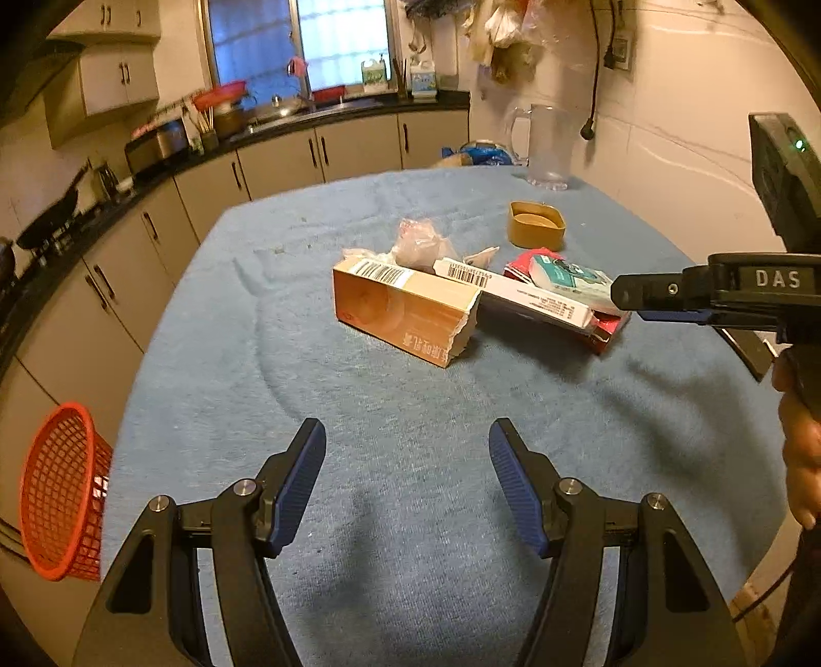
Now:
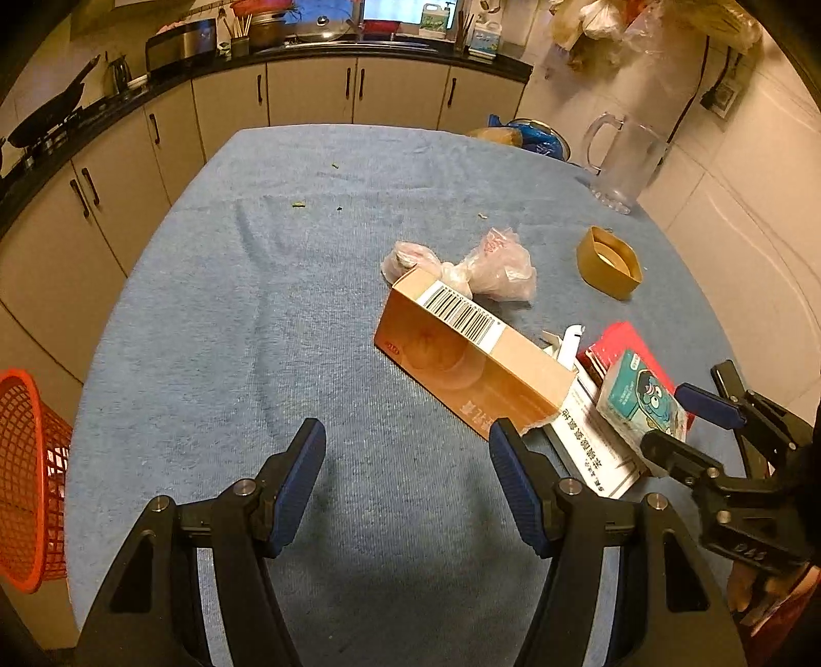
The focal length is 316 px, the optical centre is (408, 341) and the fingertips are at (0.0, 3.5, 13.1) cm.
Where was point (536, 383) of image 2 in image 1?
[445, 299]
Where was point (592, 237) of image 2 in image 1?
[512, 211]
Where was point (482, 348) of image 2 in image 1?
[396, 286]
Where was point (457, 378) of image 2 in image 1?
[392, 318]
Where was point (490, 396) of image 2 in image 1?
[417, 322]
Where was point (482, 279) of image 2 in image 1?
[406, 255]
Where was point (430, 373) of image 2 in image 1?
[375, 323]
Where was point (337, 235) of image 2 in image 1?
[309, 262]
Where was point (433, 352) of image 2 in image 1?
[372, 306]
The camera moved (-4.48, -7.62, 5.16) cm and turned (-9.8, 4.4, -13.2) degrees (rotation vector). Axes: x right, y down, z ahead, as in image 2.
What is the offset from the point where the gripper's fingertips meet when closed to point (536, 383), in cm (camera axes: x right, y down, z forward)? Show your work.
In image 1: (445, 299)
Lens distortion: small
Corrected for the turn = (445, 299) rotated by (9.8, -4.4, 13.2) degrees = (437, 250)
Shift in y = 250 - 383 = -133 px
Pixels from centre = 250 - 341 = -91 px
Depth = (focal length * move down - pixels from centre * move ahead) / shift = (316 * (-7.62) - (-91) * 5.16) / (-133) = (-2407.92 - (-469.56)) / (-133) = -1938.36 / (-133) = 14.6 cm
Right of the camera ~ 6.4 cm
Down from the camera ~ 2.1 cm
Offset = (right, down, depth) - fingertips = (6.4, 2.1, 14.6) - (0.0, 3.5, 13.1) = (6.4, -1.4, 1.5) cm
Is that point where the fingertips would close? no
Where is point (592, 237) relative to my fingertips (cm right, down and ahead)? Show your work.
In image 1: (512, 211)
Lens distortion: too large to triangulate
Estimated depth ~ 25.3 cm
Right of the camera ~ 17.6 cm
Down from the camera ~ -10.0 cm
Offset = (right, down, depth) - fingertips = (17.6, -10.0, 25.3) - (0.0, 3.5, 13.1) = (17.6, -13.5, 12.2) cm
Is that point where the fingertips would close? no
